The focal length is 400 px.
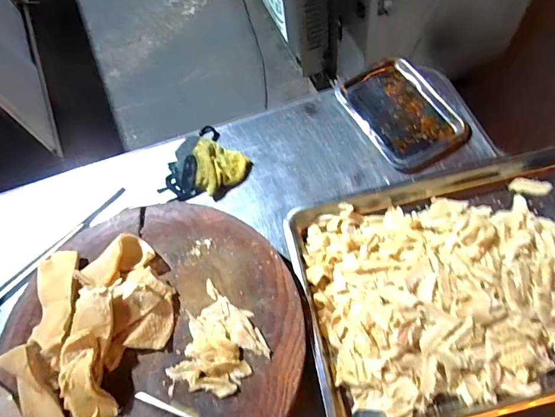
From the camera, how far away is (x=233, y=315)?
2.009ft

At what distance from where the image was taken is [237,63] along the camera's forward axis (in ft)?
6.95

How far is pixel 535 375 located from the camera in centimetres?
56.6

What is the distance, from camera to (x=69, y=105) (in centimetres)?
205.4

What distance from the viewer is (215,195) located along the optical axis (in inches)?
31.68

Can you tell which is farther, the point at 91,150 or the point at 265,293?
the point at 91,150

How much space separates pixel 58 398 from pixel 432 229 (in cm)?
63.6

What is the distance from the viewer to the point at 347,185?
779 mm

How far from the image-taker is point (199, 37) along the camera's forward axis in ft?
7.28

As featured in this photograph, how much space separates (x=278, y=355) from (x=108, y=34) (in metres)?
2.22

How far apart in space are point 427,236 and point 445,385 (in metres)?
0.25

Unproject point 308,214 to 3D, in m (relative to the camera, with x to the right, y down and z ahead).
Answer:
(0.062, 0.012, 0.759)

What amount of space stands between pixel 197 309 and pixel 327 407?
248mm

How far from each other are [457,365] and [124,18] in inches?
98.66

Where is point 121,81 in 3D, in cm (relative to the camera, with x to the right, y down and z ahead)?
(-79.4, -65.0, 215.1)

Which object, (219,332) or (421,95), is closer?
(219,332)

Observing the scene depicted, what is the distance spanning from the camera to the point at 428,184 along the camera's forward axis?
0.76m

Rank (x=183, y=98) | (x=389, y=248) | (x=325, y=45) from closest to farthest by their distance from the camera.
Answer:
(x=389, y=248) < (x=325, y=45) < (x=183, y=98)

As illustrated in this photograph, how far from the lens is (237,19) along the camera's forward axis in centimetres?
222.1

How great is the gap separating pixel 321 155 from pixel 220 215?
252 millimetres

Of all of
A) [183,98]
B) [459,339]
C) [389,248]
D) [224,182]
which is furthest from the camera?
[183,98]

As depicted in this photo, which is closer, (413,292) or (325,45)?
(413,292)

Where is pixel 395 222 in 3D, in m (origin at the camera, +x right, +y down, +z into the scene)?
(0.209, 0.025, 0.683)
